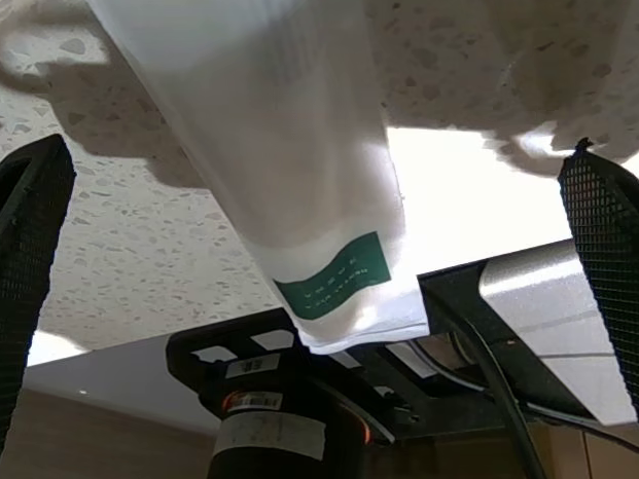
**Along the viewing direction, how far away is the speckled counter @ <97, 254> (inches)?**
Roughly 7 in.

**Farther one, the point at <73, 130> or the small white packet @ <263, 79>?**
The point at <73, 130>.

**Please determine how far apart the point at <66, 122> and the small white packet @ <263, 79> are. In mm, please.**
Roughly 54 mm.

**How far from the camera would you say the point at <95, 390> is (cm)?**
Roughly 140 cm.

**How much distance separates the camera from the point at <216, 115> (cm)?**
Roughly 10 cm.

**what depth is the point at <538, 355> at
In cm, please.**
Roughly 32 cm.

